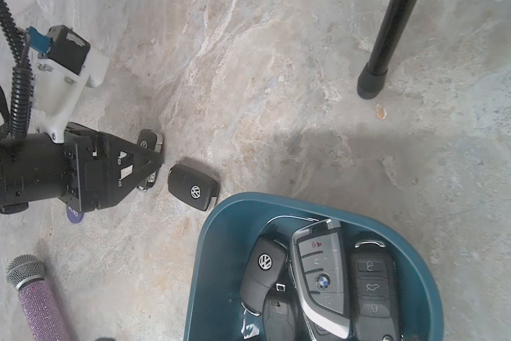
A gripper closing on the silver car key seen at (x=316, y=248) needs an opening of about 4 centimetres.
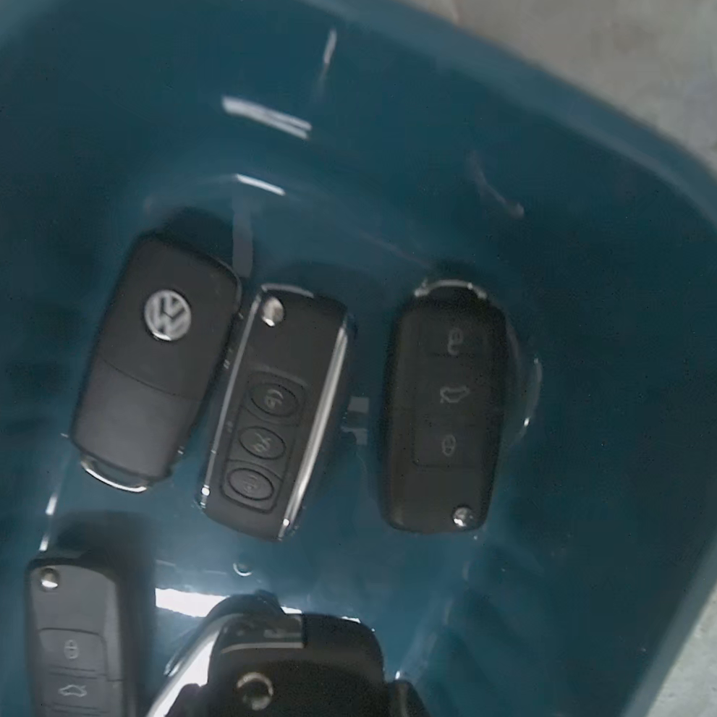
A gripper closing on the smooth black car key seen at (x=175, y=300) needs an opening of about 3 centimetres.
